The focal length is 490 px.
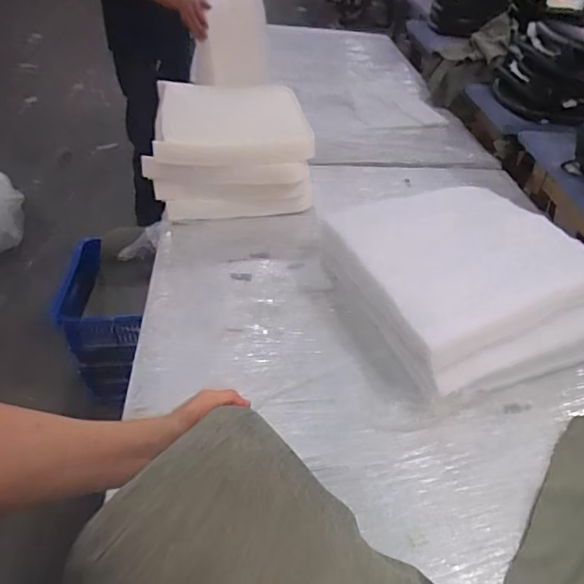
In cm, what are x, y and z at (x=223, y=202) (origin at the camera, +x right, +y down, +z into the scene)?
(-17.5, -24.6, 140.3)

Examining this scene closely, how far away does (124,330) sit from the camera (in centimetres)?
151.9

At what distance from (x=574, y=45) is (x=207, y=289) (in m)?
1.514

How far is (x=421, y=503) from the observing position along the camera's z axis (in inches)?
31.25

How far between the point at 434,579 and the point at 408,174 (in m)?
1.339

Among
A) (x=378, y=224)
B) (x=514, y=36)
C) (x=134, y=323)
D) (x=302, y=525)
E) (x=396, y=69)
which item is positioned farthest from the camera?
(x=396, y=69)

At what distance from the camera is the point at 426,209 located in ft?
4.019

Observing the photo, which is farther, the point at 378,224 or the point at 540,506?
the point at 378,224

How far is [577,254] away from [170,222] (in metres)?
1.058

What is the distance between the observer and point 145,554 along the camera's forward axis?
310 millimetres

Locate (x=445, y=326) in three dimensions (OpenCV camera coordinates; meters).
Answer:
(0.296, 0.065, 0.898)

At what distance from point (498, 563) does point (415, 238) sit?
0.714 metres

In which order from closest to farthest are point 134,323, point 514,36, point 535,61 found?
1. point 134,323
2. point 535,61
3. point 514,36

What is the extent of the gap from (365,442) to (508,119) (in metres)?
1.571

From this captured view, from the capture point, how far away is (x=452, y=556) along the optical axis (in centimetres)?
72.3

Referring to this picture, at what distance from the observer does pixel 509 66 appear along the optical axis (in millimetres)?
1935

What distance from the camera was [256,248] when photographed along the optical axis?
1.386 m

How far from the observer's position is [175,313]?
3.806 ft

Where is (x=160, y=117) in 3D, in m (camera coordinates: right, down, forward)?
(-0.371, -0.512, 1.541)

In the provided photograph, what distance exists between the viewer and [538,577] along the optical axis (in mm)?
681

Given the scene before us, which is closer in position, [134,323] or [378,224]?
[378,224]

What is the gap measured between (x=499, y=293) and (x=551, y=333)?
145mm

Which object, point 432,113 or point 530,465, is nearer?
point 530,465
